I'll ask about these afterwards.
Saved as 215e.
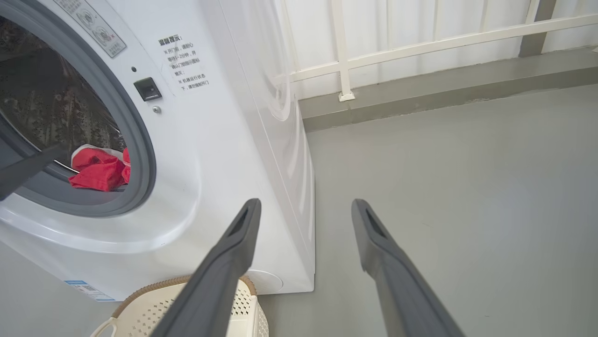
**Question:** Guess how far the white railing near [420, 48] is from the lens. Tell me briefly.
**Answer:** Maybe 95.3 cm.

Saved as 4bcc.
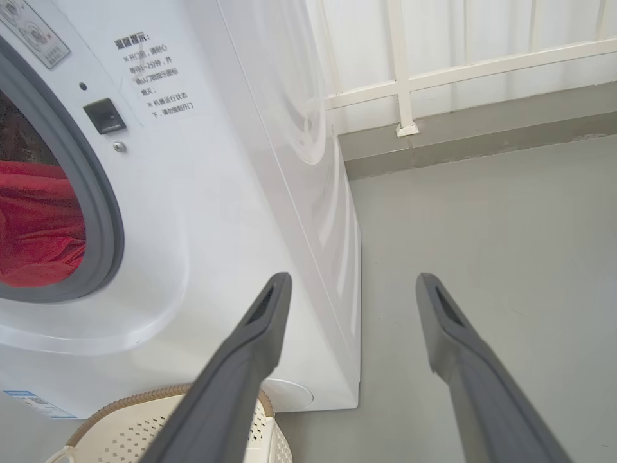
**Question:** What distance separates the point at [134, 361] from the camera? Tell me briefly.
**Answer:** 39.3 cm.

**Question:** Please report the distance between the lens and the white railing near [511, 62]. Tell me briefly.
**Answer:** Its depth is about 90.5 cm.

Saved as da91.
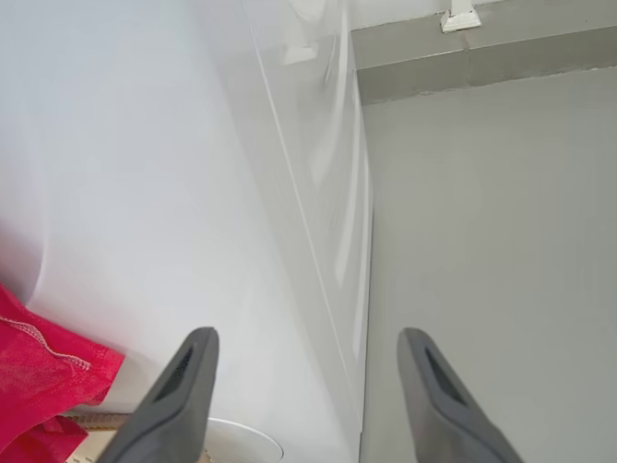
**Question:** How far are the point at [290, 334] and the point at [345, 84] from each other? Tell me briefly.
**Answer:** Around 31.3 cm.

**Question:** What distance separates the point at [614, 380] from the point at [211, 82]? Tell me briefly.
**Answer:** About 41.4 cm.

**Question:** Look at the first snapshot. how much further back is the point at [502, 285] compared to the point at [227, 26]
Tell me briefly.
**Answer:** Roughly 18.3 cm.

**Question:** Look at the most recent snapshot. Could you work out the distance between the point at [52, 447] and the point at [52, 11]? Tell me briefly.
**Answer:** Roughly 27.9 cm in a straight line.

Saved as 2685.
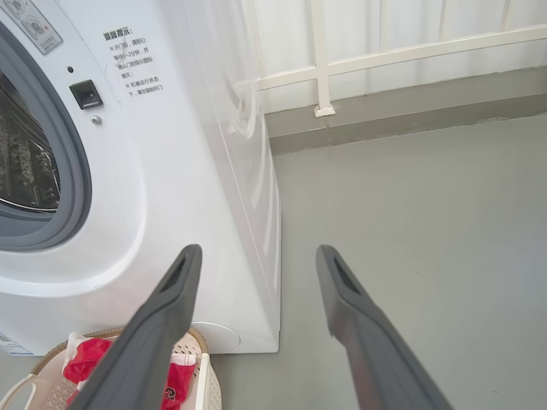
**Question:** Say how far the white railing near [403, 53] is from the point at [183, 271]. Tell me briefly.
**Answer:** Roughly 115.7 cm.

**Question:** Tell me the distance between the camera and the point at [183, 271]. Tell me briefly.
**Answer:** The camera is 8.9 cm from the point at [183, 271].

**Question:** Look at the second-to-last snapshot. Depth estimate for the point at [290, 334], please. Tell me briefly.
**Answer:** Approximately 23.1 cm.

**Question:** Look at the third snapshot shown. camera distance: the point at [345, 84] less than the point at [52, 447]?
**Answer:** no

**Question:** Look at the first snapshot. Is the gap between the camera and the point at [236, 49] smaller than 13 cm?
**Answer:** no

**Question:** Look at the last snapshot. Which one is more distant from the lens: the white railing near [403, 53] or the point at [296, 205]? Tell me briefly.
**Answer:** The white railing near [403, 53] is deeper.

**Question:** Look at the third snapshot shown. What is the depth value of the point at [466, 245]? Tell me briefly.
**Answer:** Somewhere near 57.0 cm.

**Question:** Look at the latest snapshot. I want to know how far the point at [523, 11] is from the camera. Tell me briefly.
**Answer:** About 96.1 cm.

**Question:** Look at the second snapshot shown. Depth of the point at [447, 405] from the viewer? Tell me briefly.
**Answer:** Its depth is about 39.4 cm.

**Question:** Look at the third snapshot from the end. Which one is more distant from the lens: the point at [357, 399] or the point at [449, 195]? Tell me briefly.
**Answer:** The point at [449, 195], by depth.

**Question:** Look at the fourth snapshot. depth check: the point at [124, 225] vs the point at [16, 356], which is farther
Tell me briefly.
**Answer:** The point at [16, 356] is farther.

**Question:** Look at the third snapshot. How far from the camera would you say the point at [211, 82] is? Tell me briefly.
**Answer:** The camera is 15.6 cm from the point at [211, 82].

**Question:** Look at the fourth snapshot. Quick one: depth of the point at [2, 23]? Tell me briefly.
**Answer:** 20.8 cm, roughly.

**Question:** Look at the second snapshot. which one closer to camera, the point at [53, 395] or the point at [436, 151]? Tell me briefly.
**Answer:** That's the point at [53, 395].

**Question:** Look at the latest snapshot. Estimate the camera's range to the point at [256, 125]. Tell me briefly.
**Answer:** The camera is 53.1 cm from the point at [256, 125].

